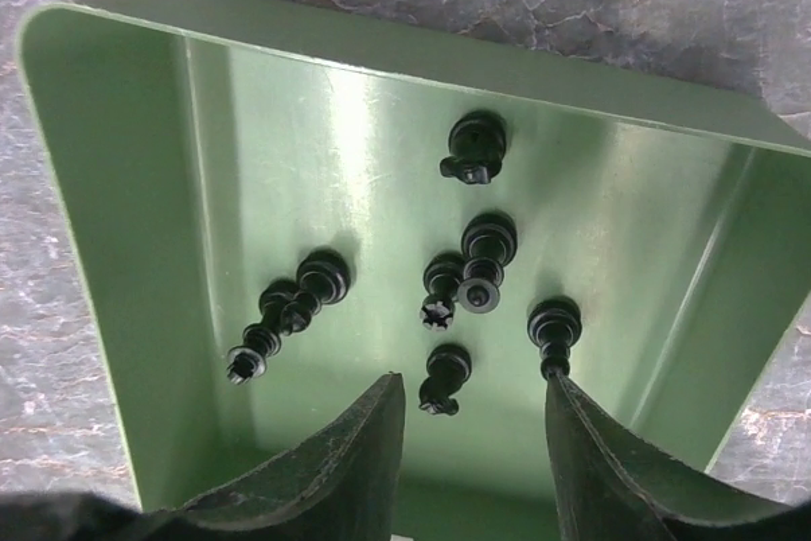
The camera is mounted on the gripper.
How big is the sideways gap from the hand to the tray @ (155, 267), and which way? No need to be exact.
Answer: 10 cm left
Would a 9 cm advance of the TCP along its approach vector fall short of the tray @ (155, 267)?
Answer: No
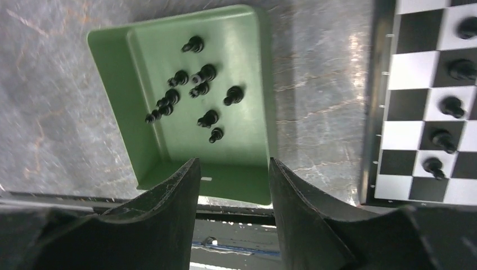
How big is the sideways gap from the hand to the green tray @ (112, 62), and which way? No need to be exact.
Answer: 14 cm left
Would a 4 cm advance of the TCP along its approach vector fall short of the board @ (405, 73)?
Answer: Yes
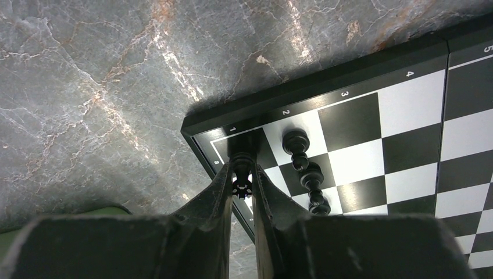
How big is the sideways gap from the hand to the board @ (407, 104), and which way? No need to be exact.
Answer: 9 cm right
Would a 3 cm advance of the TCP along its approach vector fall short of the board @ (407, 104)?
Answer: No
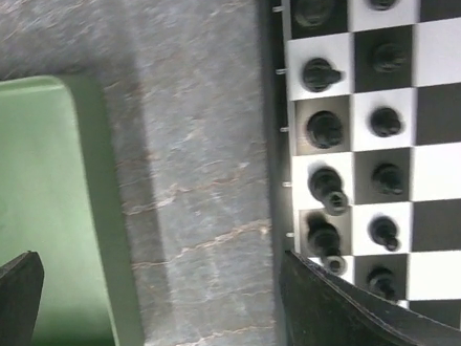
How big is the sideways gap from the hand to the tray @ (113, 219), and which way? No need to be exact.
Answer: 3 cm left
Would a 20 cm advance of the TCP along its approach vector fall short of the tray @ (113, 219)?
Answer: No
